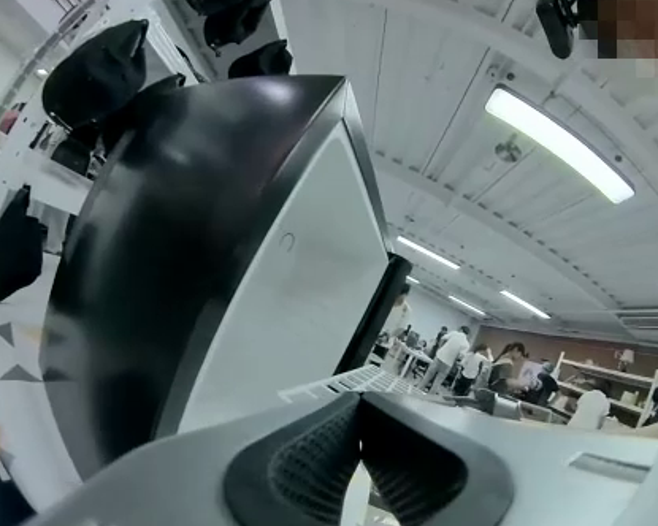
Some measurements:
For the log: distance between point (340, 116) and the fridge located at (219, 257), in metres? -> 0.127 m
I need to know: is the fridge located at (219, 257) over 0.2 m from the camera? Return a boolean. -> false
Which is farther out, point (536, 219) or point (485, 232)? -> point (485, 232)
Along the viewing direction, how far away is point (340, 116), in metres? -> 0.159 m
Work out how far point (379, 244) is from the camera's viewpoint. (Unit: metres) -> 0.403 m
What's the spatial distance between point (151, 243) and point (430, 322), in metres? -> 4.664 m
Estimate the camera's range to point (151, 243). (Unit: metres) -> 0.169 m
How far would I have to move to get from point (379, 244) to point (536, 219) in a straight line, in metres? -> 3.012 m
